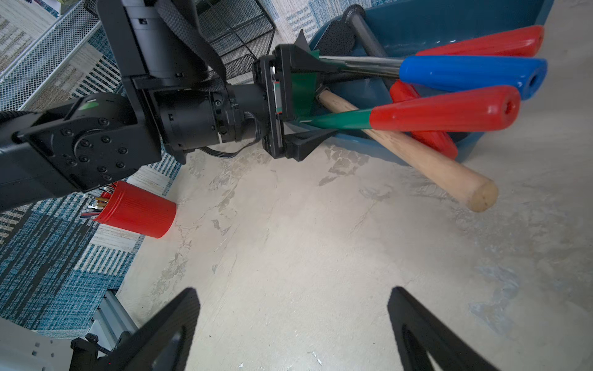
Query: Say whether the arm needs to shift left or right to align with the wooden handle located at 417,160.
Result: right
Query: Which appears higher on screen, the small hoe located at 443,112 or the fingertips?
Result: the small hoe located at 443,112
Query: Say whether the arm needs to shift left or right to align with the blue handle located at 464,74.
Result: right
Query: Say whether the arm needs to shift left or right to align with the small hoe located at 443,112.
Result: right
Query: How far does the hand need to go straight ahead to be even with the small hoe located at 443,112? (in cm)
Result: 9.1 centimetres
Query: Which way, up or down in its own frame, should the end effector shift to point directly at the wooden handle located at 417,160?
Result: up
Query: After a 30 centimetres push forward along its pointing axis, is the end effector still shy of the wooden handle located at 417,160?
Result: no
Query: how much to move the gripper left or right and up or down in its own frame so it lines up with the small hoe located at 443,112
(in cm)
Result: right 10.5 centimetres and up 6.4 centimetres
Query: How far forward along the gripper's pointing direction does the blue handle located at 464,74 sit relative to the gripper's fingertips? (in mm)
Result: 126 millimetres
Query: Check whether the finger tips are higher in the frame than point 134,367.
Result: yes
